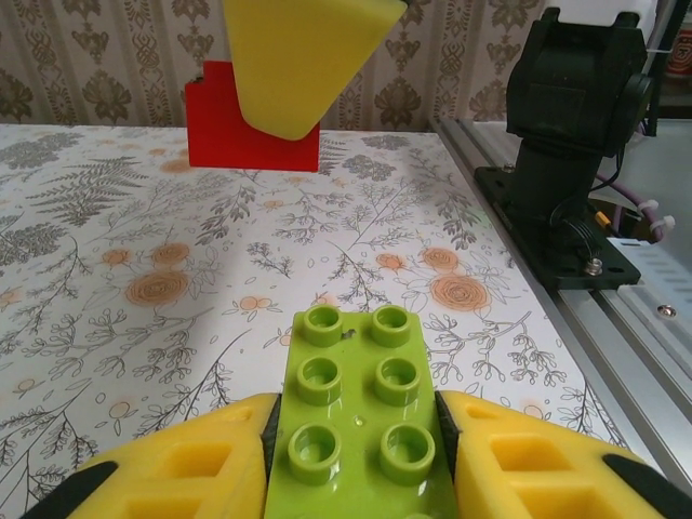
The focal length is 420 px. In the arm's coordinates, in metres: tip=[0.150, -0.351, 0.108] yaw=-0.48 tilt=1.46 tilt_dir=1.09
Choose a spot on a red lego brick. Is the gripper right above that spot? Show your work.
Red lego brick: at (222, 141)
Spot straight below the gripper: (357, 414)
Offset right in the image: about -0.032 m
Offset up in the image: about 0.041 m
Image right, in the arm's axes = (cos(yaw), sin(yaw)) = (cos(-0.48), sin(-0.48)) = (0.887, -0.462)
Image up, in the arm's axes = (-sin(yaw), cos(yaw)) = (0.462, 0.887)
Move = offset right * image right + offset up * image up = -0.032 * (0.887, -0.462) + 0.041 * (0.462, 0.887) = (-0.009, 0.051) m
Goal = tip + move = (0.150, -0.351) + (-0.009, 0.051) = (0.141, -0.300) m
Length of the move = sqrt((-0.009)^2 + 0.051^2) = 0.052 m
Lined up (within 0.02 m)? 0.052 >= 0.02, so no
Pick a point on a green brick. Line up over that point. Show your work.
Green brick: at (359, 454)
Spot straight below the gripper: (357, 414)
Offset right in the image: about -0.001 m
Offset up in the image: about -0.016 m
Image right, in the arm's axes = (cos(yaw), sin(yaw)) = (cos(-0.48), sin(-0.48)) = (0.887, -0.462)
Image up, in the arm's axes = (-sin(yaw), cos(yaw)) = (0.462, 0.887)
Move = offset right * image right + offset up * image up = -0.001 * (0.887, -0.462) + (-0.016) * (0.462, 0.887) = (-0.008, -0.014) m
Goal = tip + move = (0.150, -0.351) + (-0.008, -0.014) = (0.142, -0.365) m
Length of the move = sqrt((-0.008)^2 + (-0.014)^2) = 0.016 m
Lined up before the move (within 0.02 m)? 0.016 < 0.02, so yes
